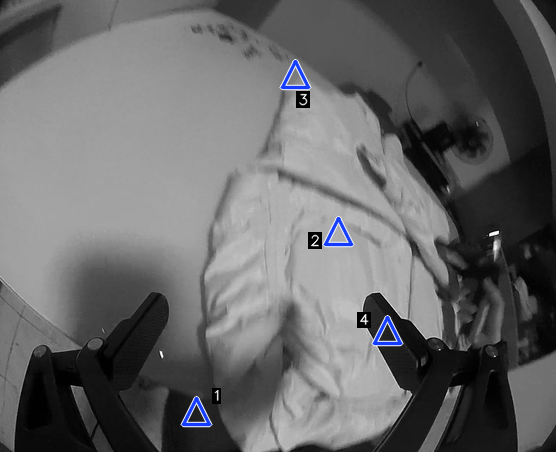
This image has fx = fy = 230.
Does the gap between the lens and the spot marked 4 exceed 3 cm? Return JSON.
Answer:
{"answer": true}
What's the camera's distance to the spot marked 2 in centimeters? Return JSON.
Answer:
{"answer_cm": 22.8}
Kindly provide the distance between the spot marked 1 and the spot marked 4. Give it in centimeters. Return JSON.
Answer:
{"answer_cm": 14.3}
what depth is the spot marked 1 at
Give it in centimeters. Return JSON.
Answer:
{"answer_cm": 12.1}
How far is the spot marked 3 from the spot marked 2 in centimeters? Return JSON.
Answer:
{"answer_cm": 47.3}
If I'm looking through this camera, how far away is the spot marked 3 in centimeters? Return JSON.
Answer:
{"answer_cm": 50.0}
